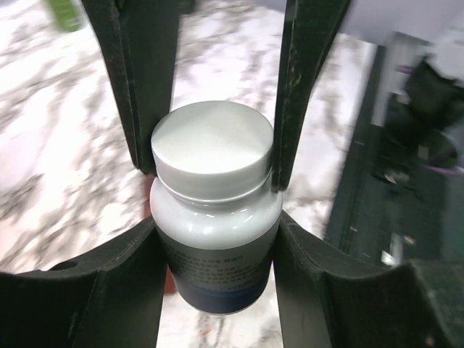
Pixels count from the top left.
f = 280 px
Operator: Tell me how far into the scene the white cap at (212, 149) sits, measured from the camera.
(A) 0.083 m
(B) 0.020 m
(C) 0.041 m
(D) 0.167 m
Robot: A
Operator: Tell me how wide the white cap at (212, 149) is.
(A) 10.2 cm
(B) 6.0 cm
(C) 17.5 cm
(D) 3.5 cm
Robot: D
